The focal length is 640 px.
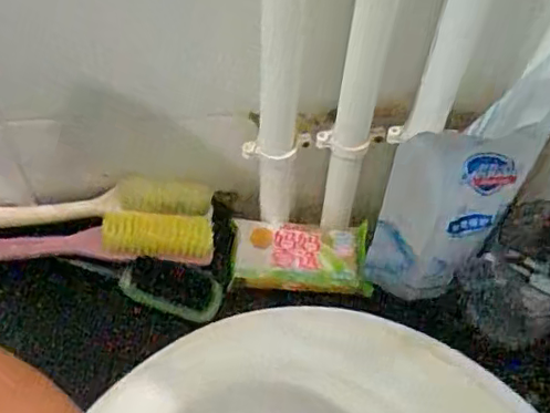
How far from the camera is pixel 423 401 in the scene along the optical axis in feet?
1.56

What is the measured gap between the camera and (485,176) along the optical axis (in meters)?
0.42

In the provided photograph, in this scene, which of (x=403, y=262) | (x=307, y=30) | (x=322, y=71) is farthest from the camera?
(x=403, y=262)

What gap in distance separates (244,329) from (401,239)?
138mm

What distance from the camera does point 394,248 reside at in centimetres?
49.2

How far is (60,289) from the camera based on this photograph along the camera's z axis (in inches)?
20.51

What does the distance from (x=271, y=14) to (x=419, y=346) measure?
0.27 meters

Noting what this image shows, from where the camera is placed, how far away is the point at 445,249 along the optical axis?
1.549ft

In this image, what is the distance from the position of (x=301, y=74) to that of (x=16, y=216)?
0.28m

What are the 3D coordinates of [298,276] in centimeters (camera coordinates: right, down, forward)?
(1.9, 5.7, 52.5)

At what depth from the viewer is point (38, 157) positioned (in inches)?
20.47

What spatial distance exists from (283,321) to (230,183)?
13.1 centimetres

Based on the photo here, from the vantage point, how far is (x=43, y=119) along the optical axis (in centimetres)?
48.6

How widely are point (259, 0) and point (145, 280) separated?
0.818ft

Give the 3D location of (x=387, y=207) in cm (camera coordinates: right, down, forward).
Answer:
(7.9, 0.1, 45.2)

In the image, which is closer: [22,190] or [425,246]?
[425,246]

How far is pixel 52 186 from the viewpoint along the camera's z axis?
1.775 feet

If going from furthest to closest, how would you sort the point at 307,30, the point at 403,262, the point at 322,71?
the point at 403,262 > the point at 322,71 > the point at 307,30

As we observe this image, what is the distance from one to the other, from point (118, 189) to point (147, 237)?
48 mm

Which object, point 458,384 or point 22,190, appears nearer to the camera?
point 458,384

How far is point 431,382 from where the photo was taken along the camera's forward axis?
1.572ft

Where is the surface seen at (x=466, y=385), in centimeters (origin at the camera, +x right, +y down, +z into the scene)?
(14.1, 13.2, 47.6)

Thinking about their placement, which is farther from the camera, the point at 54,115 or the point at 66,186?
the point at 66,186
